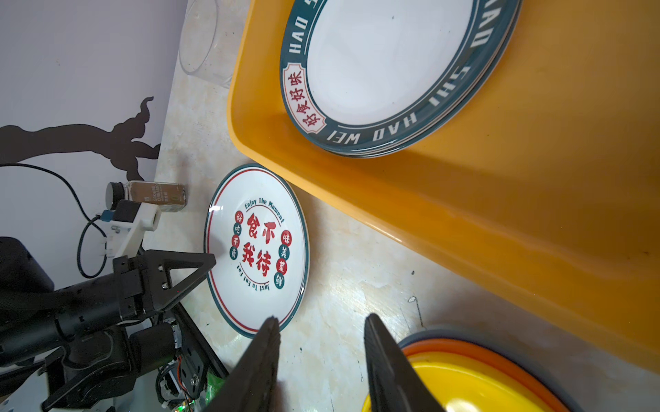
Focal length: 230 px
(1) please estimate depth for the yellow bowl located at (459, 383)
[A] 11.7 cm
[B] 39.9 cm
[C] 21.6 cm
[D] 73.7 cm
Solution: A
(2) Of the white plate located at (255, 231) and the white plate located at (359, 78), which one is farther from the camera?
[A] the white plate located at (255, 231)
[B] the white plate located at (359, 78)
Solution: A
